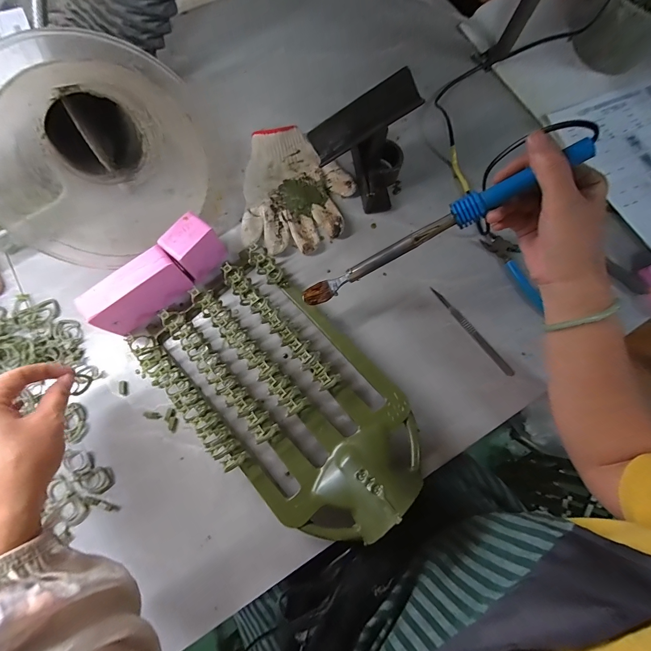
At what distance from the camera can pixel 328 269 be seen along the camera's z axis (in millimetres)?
437

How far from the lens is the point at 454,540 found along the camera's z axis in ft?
1.134

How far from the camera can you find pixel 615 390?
1.035 ft

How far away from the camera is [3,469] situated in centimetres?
23.4

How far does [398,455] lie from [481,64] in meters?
0.664

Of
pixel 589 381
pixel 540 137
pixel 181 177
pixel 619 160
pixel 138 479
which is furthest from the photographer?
pixel 619 160

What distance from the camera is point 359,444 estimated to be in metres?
0.333

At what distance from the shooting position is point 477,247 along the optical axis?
17.57 inches

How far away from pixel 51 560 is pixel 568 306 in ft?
1.528

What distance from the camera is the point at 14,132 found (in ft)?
0.994

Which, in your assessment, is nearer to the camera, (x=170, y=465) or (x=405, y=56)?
(x=170, y=465)

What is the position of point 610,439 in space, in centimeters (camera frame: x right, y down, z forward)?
(27.9, 11.2, 31.9)

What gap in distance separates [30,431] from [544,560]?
1.342 feet

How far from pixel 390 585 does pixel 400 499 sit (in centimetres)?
11.2

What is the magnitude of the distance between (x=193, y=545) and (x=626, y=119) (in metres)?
0.878

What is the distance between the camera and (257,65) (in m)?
0.551

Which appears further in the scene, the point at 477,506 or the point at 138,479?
the point at 477,506

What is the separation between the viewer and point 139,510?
35.5 cm

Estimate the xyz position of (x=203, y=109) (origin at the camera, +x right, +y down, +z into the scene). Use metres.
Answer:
(-0.187, -0.333, 0.502)

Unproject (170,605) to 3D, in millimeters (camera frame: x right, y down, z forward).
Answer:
(-160, 289, 337)

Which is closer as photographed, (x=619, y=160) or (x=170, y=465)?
(x=170, y=465)

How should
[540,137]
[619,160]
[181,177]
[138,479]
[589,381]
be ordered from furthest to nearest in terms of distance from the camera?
[619,160] → [181,177] → [138,479] → [589,381] → [540,137]

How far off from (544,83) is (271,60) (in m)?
0.462
